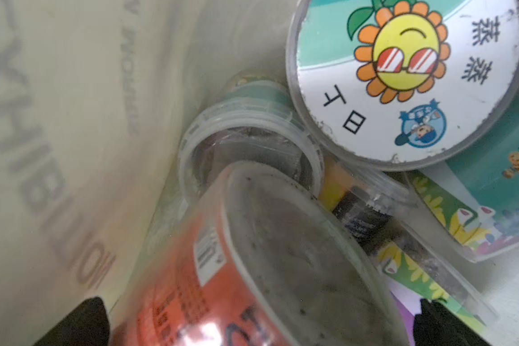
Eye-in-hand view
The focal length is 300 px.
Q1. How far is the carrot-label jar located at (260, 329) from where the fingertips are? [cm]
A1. ~2.9 cm

